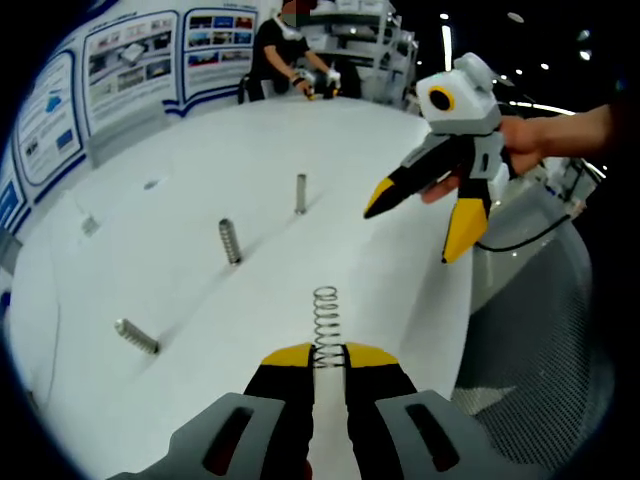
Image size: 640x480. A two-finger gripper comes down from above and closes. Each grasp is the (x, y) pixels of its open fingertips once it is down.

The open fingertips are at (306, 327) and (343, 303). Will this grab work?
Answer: No

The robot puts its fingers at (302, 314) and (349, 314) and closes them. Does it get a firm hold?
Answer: Yes

